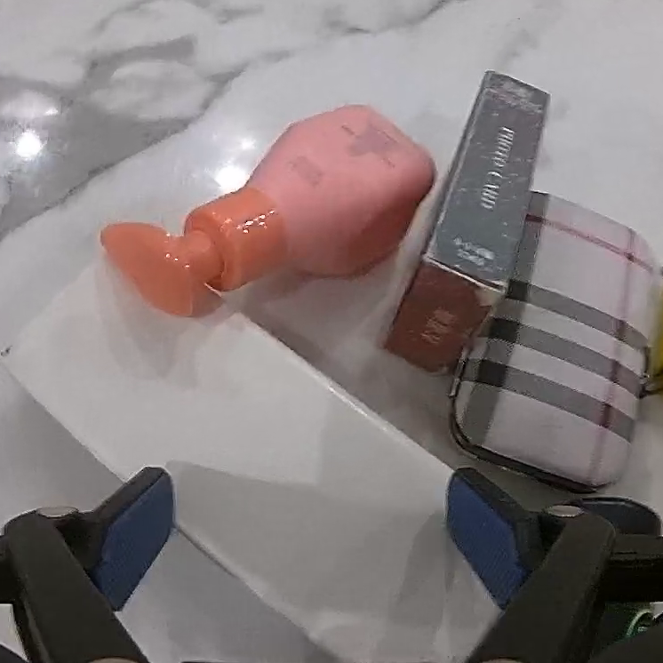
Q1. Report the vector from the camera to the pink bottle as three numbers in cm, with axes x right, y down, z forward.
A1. (-0.1, -3.2, 19.0)

